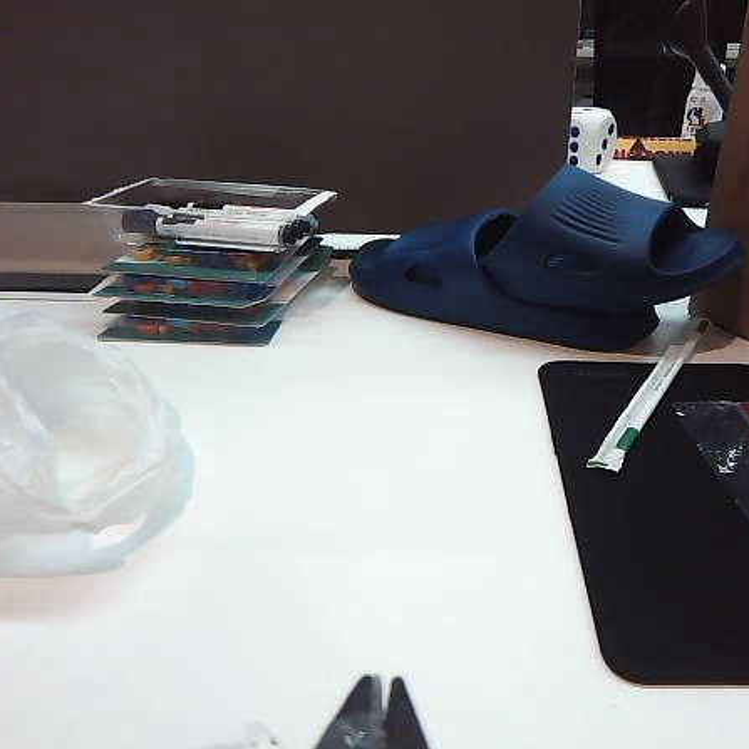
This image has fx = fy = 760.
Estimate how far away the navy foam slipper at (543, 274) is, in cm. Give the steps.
Real size ≈ 13.0 cm
Opposite edges: (531, 337), (564, 166)
Size in the image = √((564 − 531)² + (337 − 166)²) = 174 px
Distance = focal length × real size ÷ size in the image = 760 × 13.0 ÷ 174 = 56.8 cm
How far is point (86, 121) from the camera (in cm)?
71.1
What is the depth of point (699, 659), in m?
0.30
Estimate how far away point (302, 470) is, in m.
0.42
